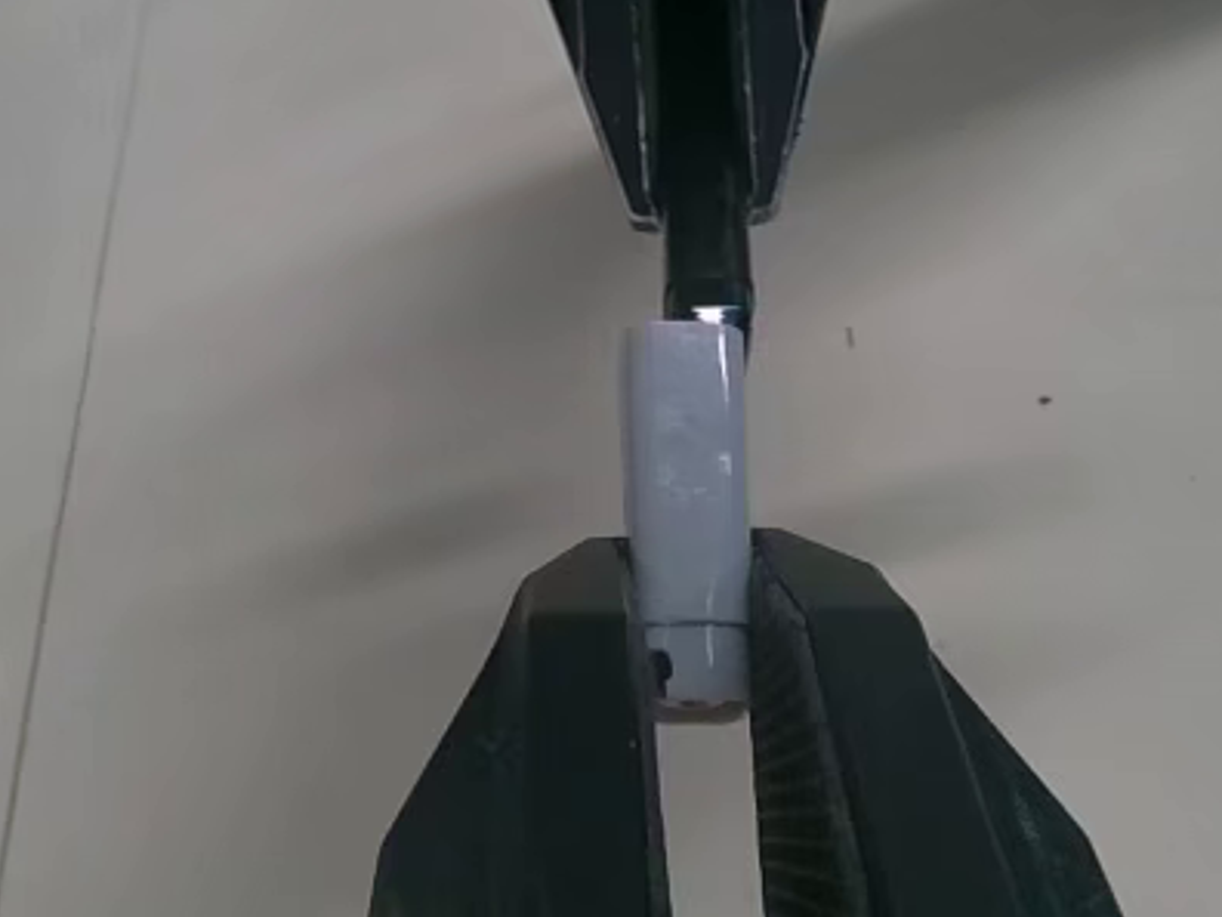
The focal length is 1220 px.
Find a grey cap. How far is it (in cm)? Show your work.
Pixel: (689, 507)
Edges: (679, 318), (692, 719)
Span in the image = sqrt((692 - 679)**2 + (719 - 318)**2) = 401 px
Actual span ~ 3.2 cm
Distance = focal length * actual span / span in the image = 1220 * 3.2 / 401 = 9.7 cm
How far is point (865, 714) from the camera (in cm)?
7.0
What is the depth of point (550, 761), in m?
0.069
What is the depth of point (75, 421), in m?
0.295
